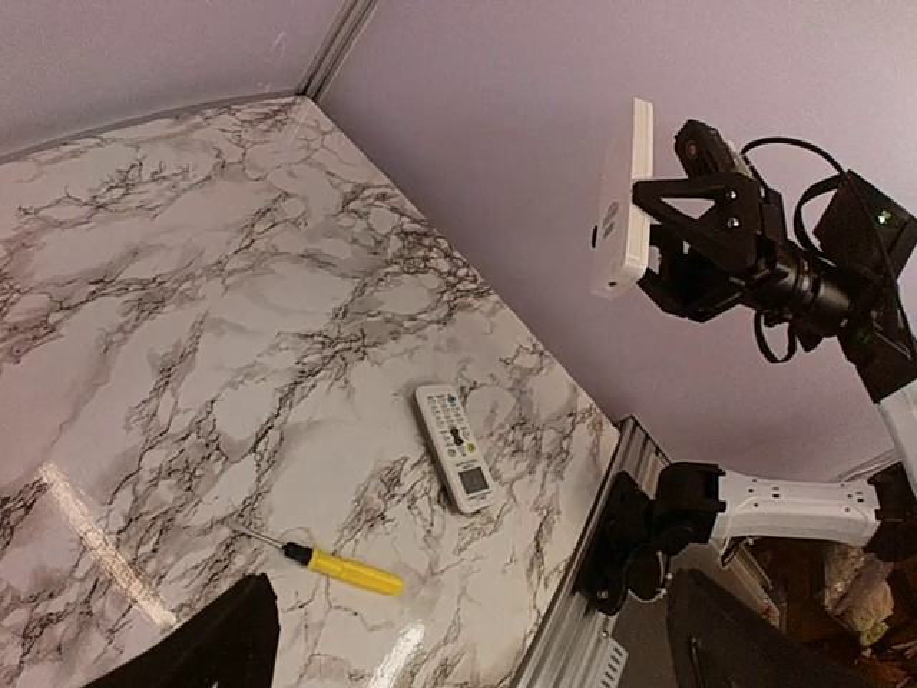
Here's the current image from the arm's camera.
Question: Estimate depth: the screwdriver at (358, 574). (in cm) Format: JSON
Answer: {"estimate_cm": 34.0}

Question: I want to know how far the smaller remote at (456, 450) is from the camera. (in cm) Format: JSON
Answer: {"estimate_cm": 45.3}

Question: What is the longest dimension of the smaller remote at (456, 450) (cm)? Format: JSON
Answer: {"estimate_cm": 12.9}

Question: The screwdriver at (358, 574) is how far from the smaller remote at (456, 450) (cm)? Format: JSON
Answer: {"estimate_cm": 15.5}

